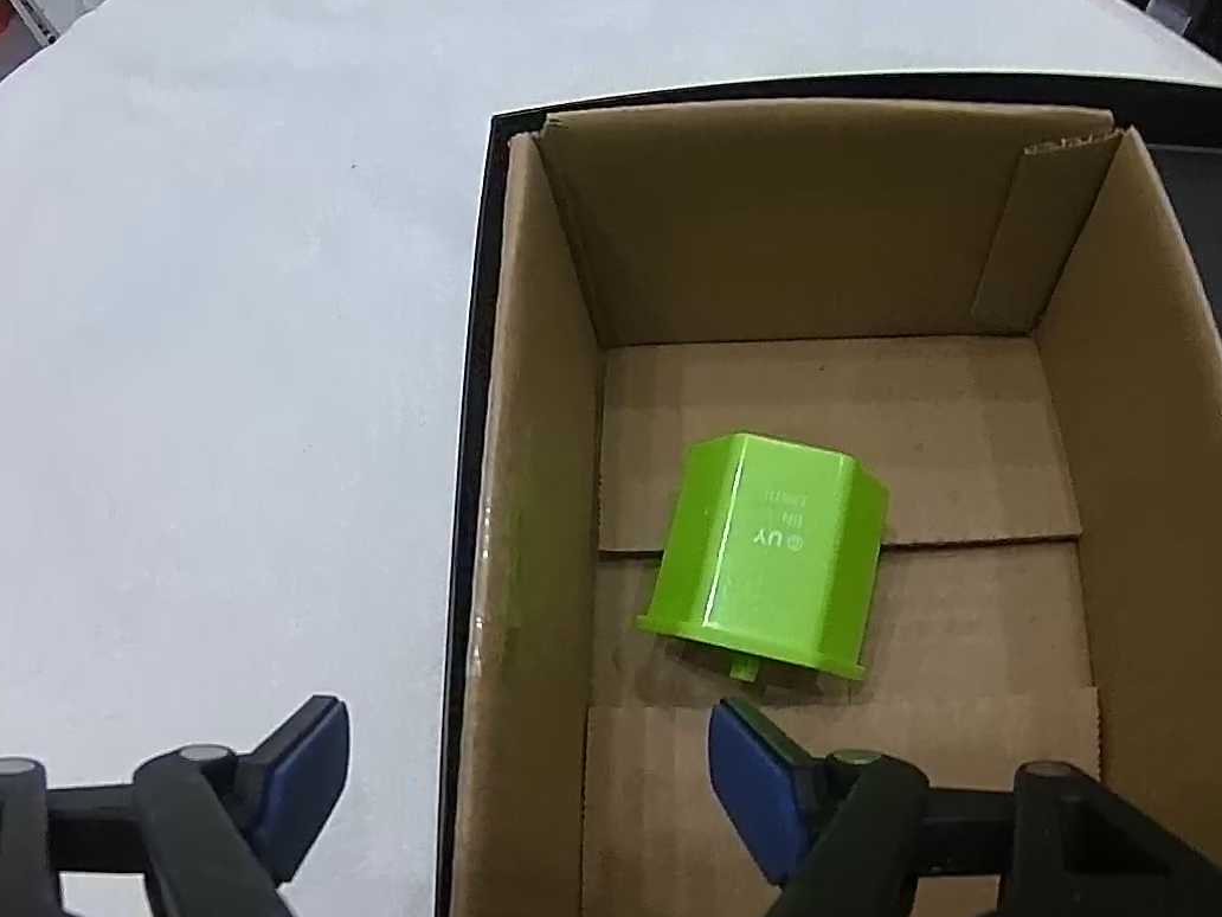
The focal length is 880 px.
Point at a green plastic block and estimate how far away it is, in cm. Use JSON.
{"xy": [760, 562], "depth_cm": 18.3}
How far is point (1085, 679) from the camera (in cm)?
19.5
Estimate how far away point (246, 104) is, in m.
0.385
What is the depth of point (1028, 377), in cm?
22.7
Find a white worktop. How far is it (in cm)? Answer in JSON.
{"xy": [127, 366], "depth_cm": 33.0}
